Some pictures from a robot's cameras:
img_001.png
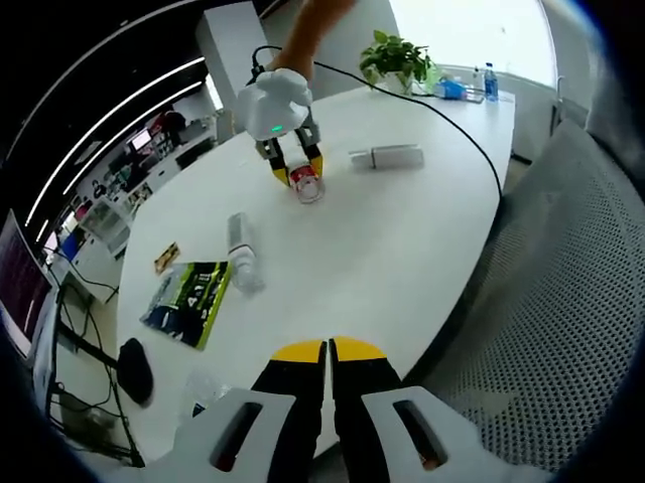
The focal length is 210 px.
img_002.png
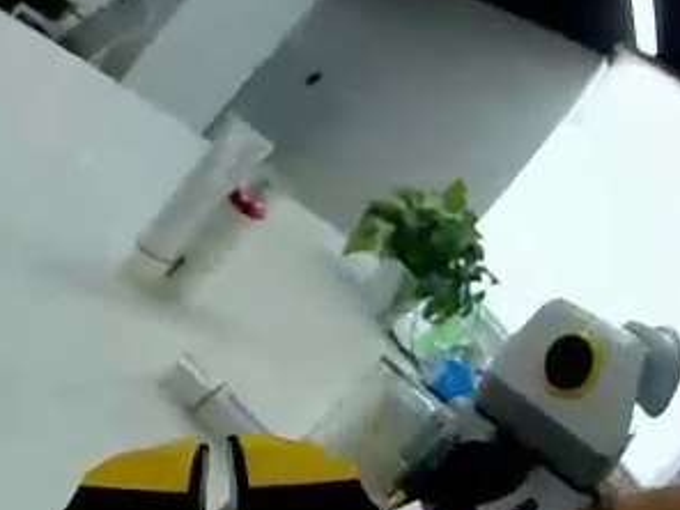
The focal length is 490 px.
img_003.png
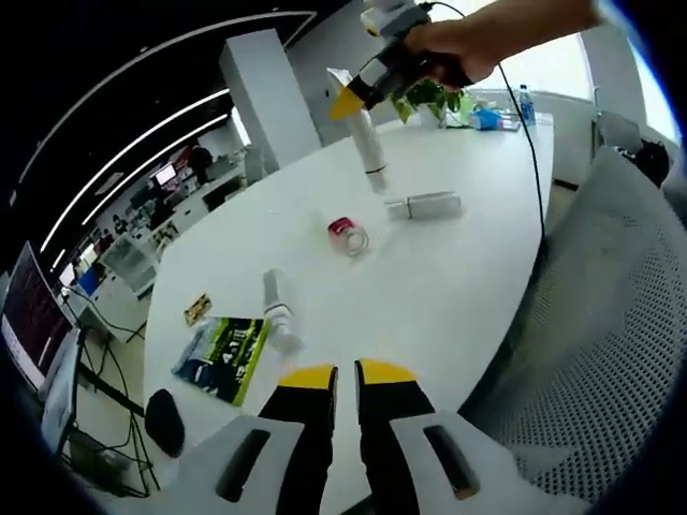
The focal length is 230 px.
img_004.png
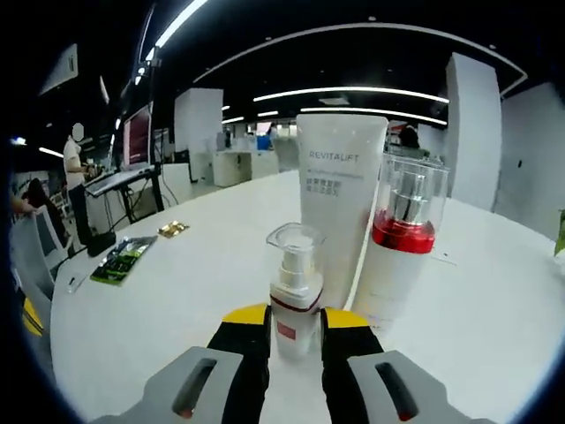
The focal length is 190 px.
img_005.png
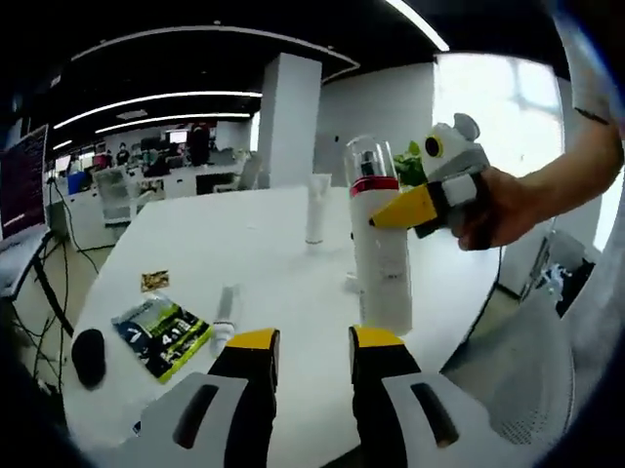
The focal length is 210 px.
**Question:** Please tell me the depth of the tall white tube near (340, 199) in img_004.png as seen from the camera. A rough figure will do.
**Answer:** The distance from the camera to the tall white tube near (340, 199) in img_004.png is 11 cm.

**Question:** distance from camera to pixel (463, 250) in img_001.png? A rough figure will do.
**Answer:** Along the camera's viewing axis, pixel (463, 250) in img_001.png is 18 cm out.

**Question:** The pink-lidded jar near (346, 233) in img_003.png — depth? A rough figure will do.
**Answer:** The pink-lidded jar near (346, 233) in img_003.png lies at roughly 31 cm from the camera.

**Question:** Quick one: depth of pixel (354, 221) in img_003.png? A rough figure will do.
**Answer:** The estimated depth of pixel (354, 221) in img_003.png from the camera is 40 cm.

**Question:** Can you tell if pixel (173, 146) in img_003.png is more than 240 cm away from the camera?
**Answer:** yes

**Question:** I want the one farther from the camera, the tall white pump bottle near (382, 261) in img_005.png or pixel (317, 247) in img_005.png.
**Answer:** Of the tall white pump bottle near (382, 261) in img_005.png and pixel (317, 247) in img_005.png, the one sitting further away is pixel (317, 247) in img_005.png.

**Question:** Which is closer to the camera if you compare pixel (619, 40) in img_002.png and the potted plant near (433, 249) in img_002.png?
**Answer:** Between pixel (619, 40) in img_002.png and the potted plant near (433, 249) in img_002.png, the one that comes first in depth is the potted plant near (433, 249) in img_002.png.

